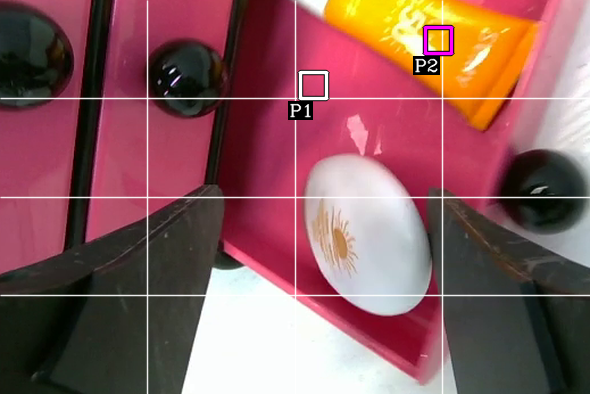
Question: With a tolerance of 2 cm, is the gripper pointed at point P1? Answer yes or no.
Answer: no

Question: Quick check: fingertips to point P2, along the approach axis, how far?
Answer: 6.8 cm

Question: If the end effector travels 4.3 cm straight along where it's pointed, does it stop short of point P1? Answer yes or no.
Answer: yes

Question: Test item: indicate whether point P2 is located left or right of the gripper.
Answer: right

